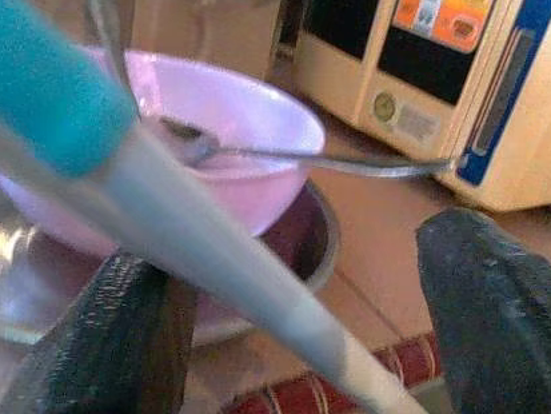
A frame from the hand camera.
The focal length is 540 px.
Prompt: camera to the surface at (511, 15) distance pls
Reply in plain English.
Response: Around 28.0 centimetres.

Prompt: How far into the scene is the surface at (407, 12), counting from the camera? Reply in plain English.
Response: The surface at (407, 12) sits about 33.4 centimetres away.

Prompt: What's the depth to the surface at (475, 164)? Reply in plain English.
Response: 30.9 centimetres, roughly.

